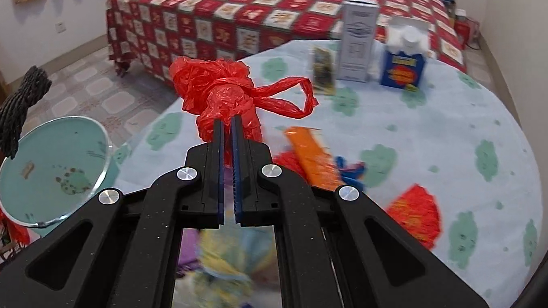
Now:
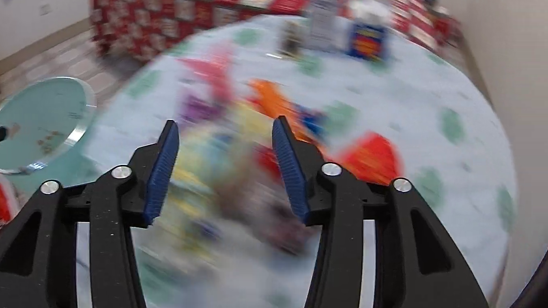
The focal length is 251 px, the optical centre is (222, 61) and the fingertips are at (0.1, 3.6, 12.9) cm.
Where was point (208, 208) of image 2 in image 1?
[242, 292]
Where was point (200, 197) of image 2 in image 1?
[235, 284]
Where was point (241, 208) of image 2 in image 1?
[275, 278]
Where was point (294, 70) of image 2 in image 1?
[327, 108]
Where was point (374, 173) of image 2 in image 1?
[415, 231]
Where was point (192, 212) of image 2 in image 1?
[226, 298]
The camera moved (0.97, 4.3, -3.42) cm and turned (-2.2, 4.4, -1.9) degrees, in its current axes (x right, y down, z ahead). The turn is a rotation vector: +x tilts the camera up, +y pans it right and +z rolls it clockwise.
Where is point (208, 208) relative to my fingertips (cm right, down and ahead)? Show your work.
In image 1: (242, 292)
Lens distortion: too large to triangulate
Estimated depth ~ 14.4 cm
Right of the camera ~ -0.9 cm
Down from the camera ~ 9.6 cm
From the fingertips = (right, down, depth) - fingertips = (-0.9, 9.6, 14.4) - (0.1, 3.6, 12.9) = (-1.0, 6.0, 1.5) cm
Between the fingers? no
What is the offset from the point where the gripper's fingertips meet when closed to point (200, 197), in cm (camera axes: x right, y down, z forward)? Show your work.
In image 1: (235, 284)
Lens distortion: too large to triangulate
Estimated depth ~ 14.6 cm
Right of the camera ~ -1.4 cm
Down from the camera ~ 8.9 cm
From the fingertips = (right, down, depth) - fingertips = (-1.4, 8.9, 14.6) - (0.1, 3.6, 12.9) = (-1.5, 5.3, 1.7) cm
Between the fingers? no
